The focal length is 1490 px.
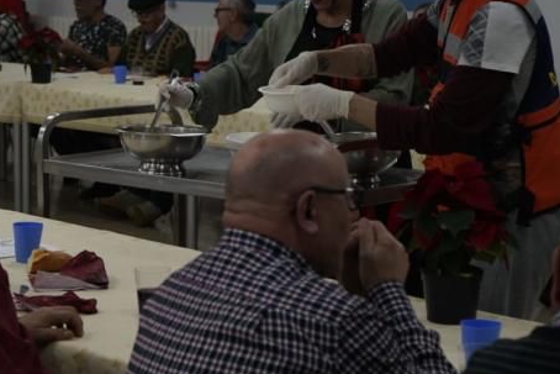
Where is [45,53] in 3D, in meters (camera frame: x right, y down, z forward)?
(-1.23, -0.70, 7.74)

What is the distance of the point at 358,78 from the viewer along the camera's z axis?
3803 millimetres

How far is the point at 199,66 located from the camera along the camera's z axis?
30.2 ft

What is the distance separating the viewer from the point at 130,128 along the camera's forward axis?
4.18 meters

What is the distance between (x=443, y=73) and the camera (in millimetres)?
3330

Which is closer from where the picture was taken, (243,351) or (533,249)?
(243,351)

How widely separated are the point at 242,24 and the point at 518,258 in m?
4.96

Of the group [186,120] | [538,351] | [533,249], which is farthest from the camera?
[186,120]

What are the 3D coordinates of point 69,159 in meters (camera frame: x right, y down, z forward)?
(-0.64, -0.08, 4.49)

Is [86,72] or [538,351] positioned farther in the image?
[86,72]

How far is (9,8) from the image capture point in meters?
11.6

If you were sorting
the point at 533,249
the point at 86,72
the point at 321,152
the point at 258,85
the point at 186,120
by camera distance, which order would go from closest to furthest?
1. the point at 321,152
2. the point at 533,249
3. the point at 258,85
4. the point at 186,120
5. the point at 86,72

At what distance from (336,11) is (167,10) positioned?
22.6 feet

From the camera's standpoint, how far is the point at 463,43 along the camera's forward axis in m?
3.12

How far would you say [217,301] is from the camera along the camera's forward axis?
2.02 m

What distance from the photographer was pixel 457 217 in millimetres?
2696

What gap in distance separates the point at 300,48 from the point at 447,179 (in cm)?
144

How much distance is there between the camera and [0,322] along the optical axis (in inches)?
90.6

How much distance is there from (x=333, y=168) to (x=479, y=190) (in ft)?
2.16

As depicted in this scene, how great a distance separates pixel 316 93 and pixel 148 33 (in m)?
4.88

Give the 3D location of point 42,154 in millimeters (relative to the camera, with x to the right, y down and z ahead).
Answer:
(-759, -102, 4722)

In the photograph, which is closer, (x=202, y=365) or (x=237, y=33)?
(x=202, y=365)

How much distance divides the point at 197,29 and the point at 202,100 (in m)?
6.38
